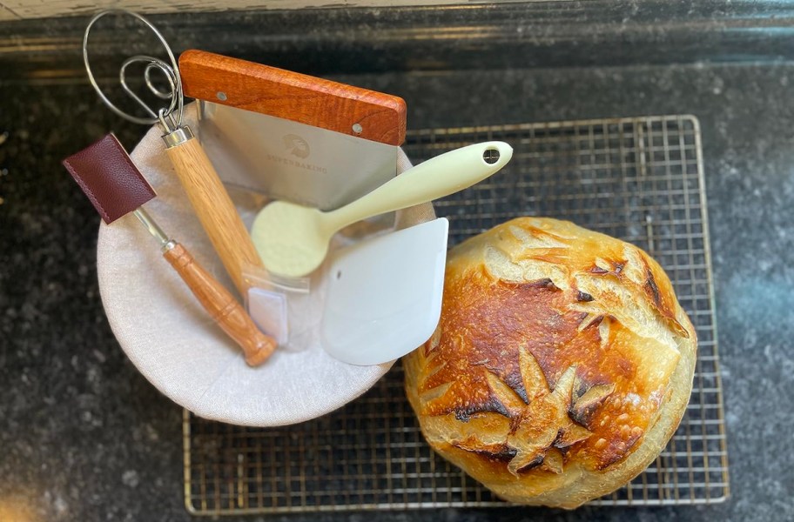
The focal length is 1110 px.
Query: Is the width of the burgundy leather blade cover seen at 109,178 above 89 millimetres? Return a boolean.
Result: false
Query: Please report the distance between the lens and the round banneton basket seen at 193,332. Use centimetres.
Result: 77.1
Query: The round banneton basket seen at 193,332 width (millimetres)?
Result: 226
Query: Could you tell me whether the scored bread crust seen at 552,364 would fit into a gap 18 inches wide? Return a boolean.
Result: true
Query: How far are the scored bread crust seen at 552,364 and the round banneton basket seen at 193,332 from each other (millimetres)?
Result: 249
